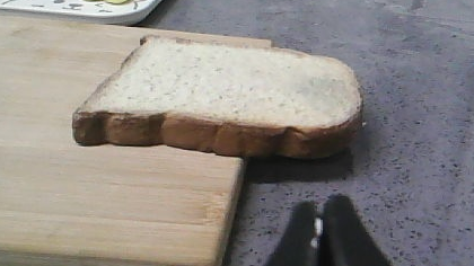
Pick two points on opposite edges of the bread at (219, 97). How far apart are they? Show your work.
Actual size ≈ 13.6 cm
Opposite edges: (97, 89), (360, 108)
Size in the image = √((360 - 97)² + (108 - 89)²) = 264 px
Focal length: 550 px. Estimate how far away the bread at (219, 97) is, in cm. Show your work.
Depth = focal length × actual size / size in the image = 550 × 13.6 / 264 = 28.3 cm
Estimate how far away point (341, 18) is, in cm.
54.5
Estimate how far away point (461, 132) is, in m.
0.349
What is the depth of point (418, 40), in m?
0.505
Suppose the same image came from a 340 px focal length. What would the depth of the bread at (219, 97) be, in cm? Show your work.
Depth = focal length × actual size / size in the image = 340 × 13.6 / 264 = 17.5 cm
